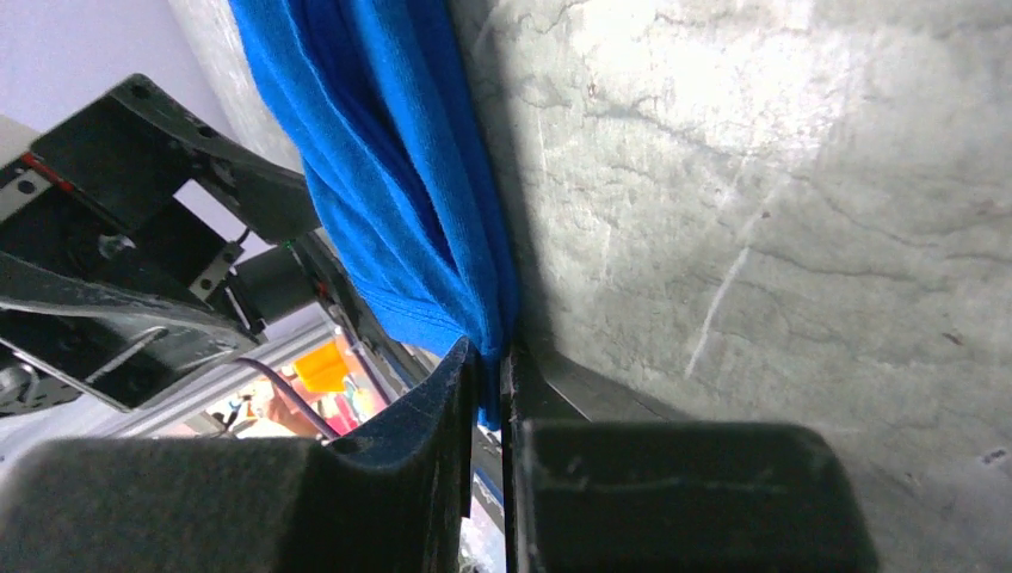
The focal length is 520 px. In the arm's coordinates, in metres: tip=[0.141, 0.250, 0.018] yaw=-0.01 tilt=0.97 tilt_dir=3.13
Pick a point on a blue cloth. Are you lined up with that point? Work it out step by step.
Blue cloth: pixel (352, 59)
Going straight down, the gripper lands at: (516, 337)
Error right in the image ≈ -0.039 m
Error up in the image ≈ 0.072 m
Image right, in the arm's axes = (cos(yaw), sin(yaw)) = (cos(-0.01), sin(-0.01)) = (1.000, -0.010)
Image up, in the arm's axes = (-sin(yaw), cos(yaw)) = (0.010, 1.000)
Move = error right × image right + error up × image up = -0.039 × (1.000, -0.010) + 0.072 × (0.010, 1.000) = (-0.038, 0.072) m
Target = tip + move = (0.141, 0.250) + (-0.038, 0.072) = (0.103, 0.322) m
Distance to move = √((-0.038)² + 0.072²) = 0.081 m
Lined up (within 0.02 m)? 0.081 ≥ 0.02, so no
